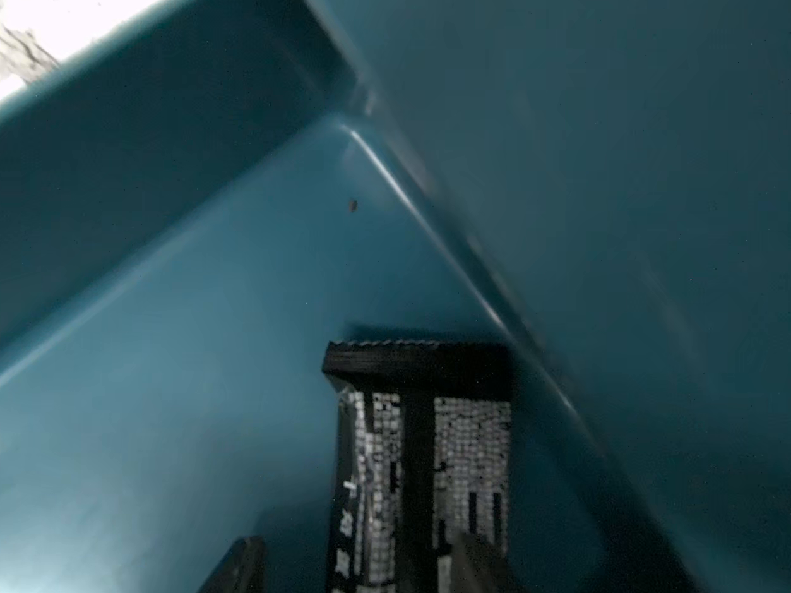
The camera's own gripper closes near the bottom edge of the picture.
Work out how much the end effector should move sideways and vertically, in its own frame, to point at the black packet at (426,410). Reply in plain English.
You'd move 18 mm right and 28 mm up.

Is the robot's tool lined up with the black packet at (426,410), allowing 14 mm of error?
no

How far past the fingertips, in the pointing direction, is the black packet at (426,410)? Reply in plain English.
Roughly 17 mm ahead of the tips.

